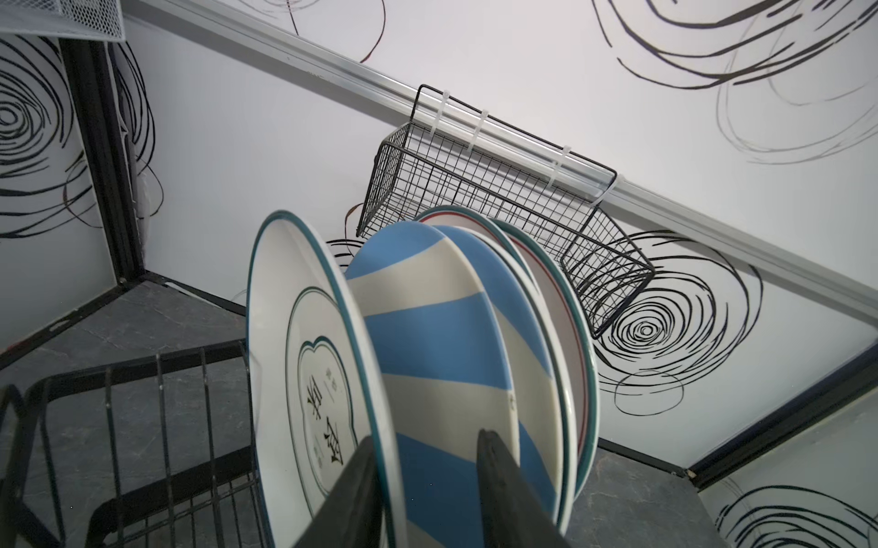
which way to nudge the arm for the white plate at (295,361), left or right I'd say left.
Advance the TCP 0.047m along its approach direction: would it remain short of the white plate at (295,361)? yep
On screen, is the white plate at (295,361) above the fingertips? Yep.
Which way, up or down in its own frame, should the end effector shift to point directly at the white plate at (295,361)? Go down.
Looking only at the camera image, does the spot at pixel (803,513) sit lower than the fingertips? Yep.
